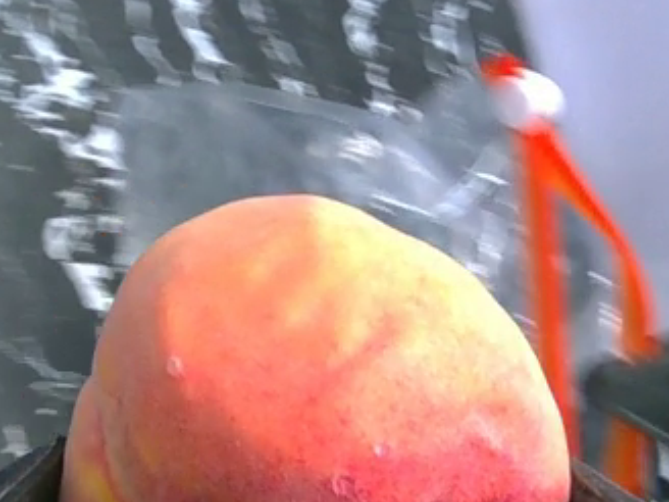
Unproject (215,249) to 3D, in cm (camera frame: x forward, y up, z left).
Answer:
(11.4, 0.0, 1.5)

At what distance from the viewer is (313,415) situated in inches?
3.87

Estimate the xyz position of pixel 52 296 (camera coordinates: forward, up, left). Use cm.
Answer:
(40.3, -2.2, 13.0)

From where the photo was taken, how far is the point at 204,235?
4.61 inches

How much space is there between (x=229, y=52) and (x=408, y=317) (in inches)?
17.07

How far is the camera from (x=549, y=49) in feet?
2.74

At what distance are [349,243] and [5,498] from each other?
55 mm

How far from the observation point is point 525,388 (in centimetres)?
11.4

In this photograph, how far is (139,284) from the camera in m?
0.11

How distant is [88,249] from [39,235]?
2.6 cm

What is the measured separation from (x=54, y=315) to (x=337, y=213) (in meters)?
0.31

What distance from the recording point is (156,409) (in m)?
0.10

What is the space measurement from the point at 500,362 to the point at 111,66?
1.249 ft

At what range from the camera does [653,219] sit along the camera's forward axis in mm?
831

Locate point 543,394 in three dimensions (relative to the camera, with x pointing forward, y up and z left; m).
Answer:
(0.118, -0.020, -0.028)

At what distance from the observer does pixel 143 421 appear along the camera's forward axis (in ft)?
0.33

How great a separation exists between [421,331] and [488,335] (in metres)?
0.01

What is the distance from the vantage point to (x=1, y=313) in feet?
1.25
